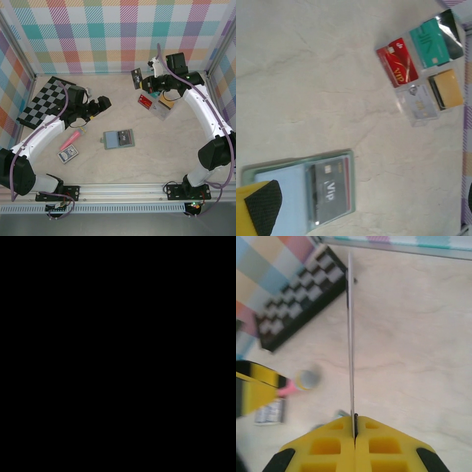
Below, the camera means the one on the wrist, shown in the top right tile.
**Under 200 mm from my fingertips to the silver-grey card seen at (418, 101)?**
no

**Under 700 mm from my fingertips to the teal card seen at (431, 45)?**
yes

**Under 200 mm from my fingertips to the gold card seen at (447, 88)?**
no

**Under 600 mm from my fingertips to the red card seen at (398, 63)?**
yes

